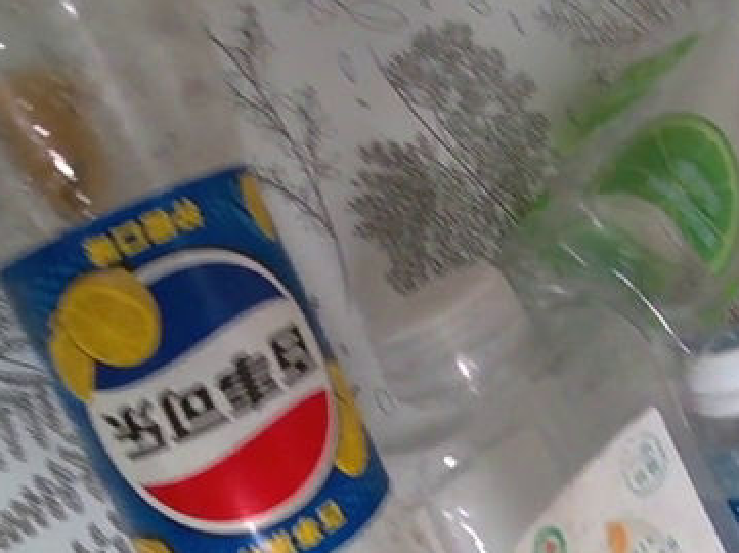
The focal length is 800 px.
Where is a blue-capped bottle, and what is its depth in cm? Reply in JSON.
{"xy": [39, 54], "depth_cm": 14.3}
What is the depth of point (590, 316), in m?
0.211
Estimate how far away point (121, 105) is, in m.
0.146
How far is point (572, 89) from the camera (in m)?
0.276
